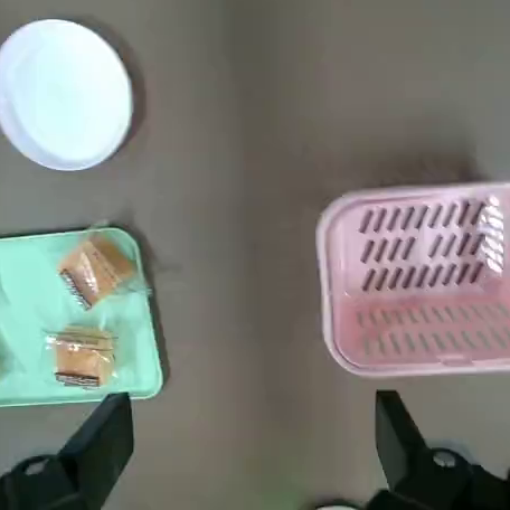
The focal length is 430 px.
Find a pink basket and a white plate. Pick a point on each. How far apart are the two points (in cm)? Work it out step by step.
Pink basket: pixel (450, 280), depth: about 58.7 cm
White plate: pixel (62, 96), depth: about 56.5 cm
Gap in the image plane: about 57.2 cm
Depth gap = 58.7 - 56.5 = 2.2 cm
Distance = sqrt(gap in the image plane^2 + depth gap^2) = sqrt(57.2^2 + 2.2^2) = 57.2 cm
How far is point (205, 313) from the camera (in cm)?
62.8
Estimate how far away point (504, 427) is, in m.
0.633
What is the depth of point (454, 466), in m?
0.094
